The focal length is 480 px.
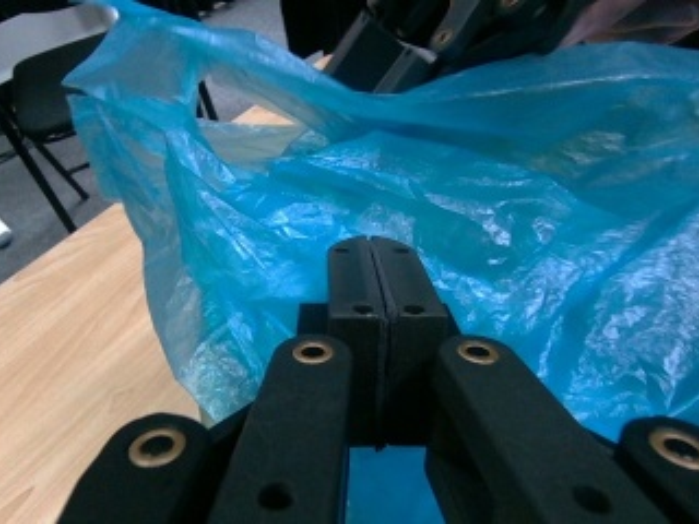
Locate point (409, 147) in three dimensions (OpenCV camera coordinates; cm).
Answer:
(2.2, -4.2, 17.5)

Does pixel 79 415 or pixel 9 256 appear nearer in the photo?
pixel 79 415

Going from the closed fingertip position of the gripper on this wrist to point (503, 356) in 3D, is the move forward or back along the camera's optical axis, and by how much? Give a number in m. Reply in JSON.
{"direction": "back", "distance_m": 0.039}

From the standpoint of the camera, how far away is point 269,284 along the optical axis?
0.13 meters

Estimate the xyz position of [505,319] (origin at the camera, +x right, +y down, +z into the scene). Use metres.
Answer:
(0.043, 0.016, 0.134)

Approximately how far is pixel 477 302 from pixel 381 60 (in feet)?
0.38

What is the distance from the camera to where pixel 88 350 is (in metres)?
0.36

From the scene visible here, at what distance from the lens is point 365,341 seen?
8.2 cm

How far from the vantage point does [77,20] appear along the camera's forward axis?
1.56 metres

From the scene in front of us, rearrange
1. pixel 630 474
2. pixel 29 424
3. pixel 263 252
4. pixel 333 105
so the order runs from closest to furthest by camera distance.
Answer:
pixel 630 474
pixel 263 252
pixel 333 105
pixel 29 424

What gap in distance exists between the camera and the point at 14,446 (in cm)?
31.7

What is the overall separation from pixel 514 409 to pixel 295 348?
0.107 ft

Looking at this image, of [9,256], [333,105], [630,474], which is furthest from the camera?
[9,256]

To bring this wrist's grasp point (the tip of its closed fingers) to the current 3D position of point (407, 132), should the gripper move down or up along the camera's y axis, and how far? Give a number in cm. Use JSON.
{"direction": "up", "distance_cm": 5.5}

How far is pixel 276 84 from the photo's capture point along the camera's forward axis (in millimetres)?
172

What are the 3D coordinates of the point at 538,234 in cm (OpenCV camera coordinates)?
(6.1, -0.9, 15.6)

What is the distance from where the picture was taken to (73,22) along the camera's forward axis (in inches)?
61.15

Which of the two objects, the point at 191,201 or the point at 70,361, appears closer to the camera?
the point at 191,201

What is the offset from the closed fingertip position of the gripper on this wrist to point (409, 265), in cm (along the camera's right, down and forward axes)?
(0.9, -0.7, -1.3)

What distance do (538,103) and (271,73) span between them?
0.10 meters

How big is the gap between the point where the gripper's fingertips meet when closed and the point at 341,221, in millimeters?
49

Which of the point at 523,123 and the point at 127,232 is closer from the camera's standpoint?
the point at 523,123

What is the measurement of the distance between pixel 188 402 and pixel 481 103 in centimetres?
27.4

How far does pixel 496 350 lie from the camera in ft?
0.25

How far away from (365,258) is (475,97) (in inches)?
3.78

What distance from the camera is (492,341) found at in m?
0.08

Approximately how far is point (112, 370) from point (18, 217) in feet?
4.57
